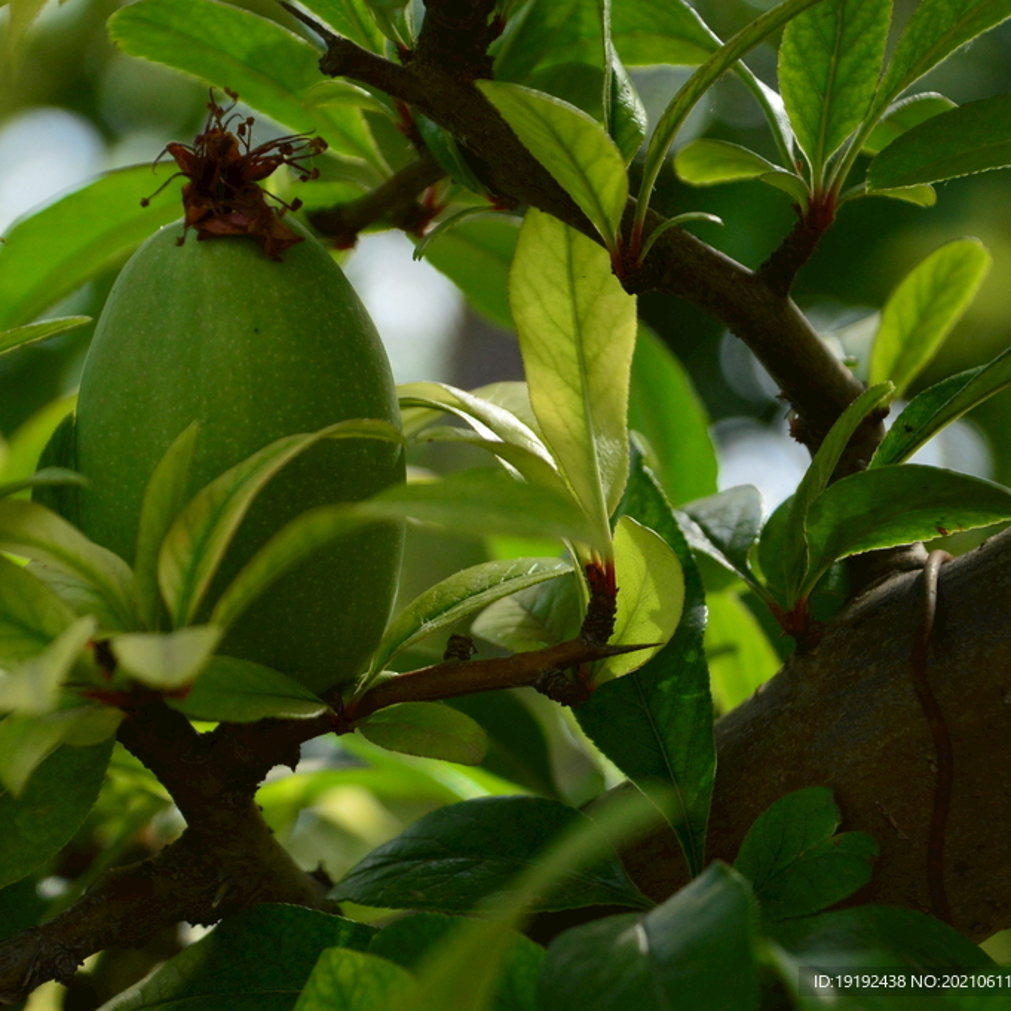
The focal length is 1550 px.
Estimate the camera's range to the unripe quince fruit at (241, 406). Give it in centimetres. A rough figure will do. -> 26
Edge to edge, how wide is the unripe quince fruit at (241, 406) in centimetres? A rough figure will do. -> 6
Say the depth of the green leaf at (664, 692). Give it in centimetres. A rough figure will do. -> 28
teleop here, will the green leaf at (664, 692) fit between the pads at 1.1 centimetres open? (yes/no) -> no
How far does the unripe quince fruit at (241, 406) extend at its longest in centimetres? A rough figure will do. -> 8
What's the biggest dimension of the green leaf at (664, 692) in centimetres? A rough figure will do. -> 8
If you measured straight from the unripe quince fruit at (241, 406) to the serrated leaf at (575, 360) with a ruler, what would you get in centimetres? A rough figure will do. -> 6
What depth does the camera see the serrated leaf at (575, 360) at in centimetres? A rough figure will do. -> 26
